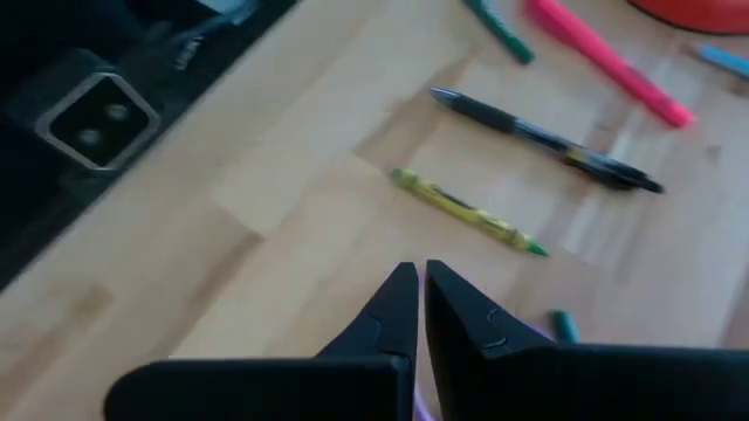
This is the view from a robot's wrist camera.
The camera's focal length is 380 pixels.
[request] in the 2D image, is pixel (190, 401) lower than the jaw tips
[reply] yes
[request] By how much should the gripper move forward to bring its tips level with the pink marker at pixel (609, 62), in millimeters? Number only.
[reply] 160
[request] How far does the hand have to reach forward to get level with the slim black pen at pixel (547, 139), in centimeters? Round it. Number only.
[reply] 12
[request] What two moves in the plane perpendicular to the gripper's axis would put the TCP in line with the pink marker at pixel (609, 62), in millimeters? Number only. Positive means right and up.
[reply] (133, 62)
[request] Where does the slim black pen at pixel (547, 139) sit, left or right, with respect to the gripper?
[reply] right
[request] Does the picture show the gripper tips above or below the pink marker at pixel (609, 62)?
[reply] below
